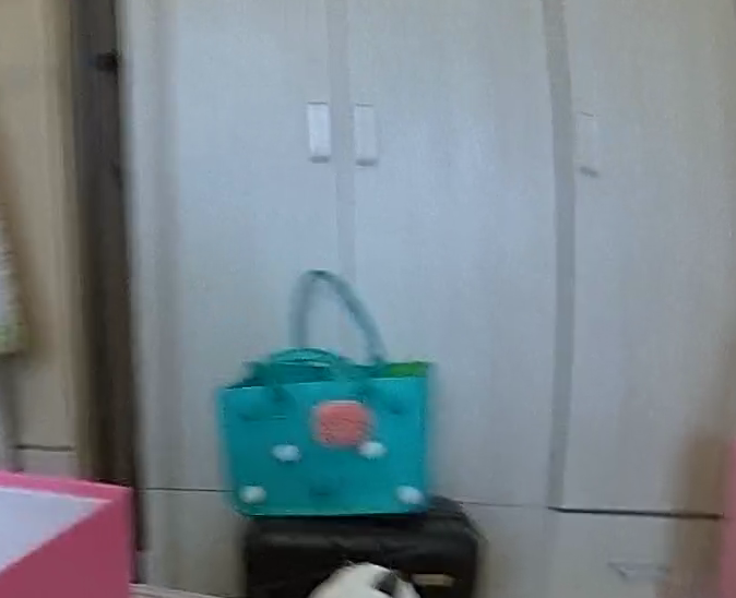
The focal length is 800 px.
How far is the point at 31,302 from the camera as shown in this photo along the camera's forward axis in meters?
1.430

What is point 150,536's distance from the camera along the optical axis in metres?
1.339

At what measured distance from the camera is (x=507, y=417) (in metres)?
1.306

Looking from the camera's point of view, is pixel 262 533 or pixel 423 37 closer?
pixel 262 533

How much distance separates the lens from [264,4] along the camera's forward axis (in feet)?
4.222

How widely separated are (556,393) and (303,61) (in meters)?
0.659

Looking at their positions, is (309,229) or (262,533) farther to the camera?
(309,229)

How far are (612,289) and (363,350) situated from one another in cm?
42.0

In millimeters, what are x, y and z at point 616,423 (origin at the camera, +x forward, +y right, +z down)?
(1301, 415, 184)

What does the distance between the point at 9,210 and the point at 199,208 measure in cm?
40.3

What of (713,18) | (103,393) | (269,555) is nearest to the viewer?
(269,555)

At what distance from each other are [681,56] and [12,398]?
1.364 meters

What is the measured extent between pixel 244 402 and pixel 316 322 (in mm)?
229

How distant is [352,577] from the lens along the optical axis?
0.488 metres

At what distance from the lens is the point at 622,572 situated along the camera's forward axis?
4.309 feet

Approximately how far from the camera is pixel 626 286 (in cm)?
128.7

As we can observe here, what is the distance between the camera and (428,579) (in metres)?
1.098

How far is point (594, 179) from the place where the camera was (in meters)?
1.279

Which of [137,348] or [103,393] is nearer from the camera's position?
[137,348]

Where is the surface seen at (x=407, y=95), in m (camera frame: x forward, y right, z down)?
(1.284, 0.074, -0.327)

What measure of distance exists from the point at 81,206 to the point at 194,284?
0.336m

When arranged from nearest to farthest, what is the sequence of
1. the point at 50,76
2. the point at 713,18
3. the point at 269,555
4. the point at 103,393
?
the point at 269,555, the point at 713,18, the point at 50,76, the point at 103,393

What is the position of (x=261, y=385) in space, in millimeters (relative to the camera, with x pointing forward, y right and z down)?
(1119, -147, 120)
